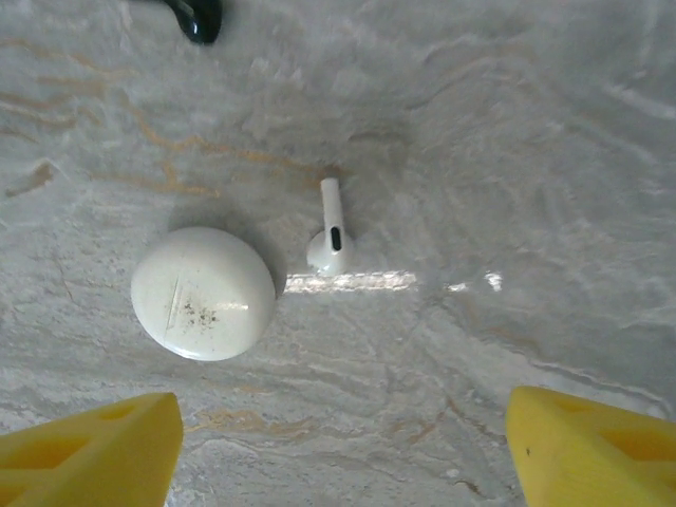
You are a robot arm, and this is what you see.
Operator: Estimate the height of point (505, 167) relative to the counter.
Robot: 0.0cm
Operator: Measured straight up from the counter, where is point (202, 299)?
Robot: 1.9cm
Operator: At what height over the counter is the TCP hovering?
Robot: 6.3cm
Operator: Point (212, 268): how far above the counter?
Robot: 1.6cm
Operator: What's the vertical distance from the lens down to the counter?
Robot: 13.6cm
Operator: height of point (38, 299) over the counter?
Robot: 0.0cm
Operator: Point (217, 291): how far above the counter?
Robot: 1.8cm
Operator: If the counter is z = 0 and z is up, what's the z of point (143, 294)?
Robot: 1.8cm
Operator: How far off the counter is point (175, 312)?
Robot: 2.0cm
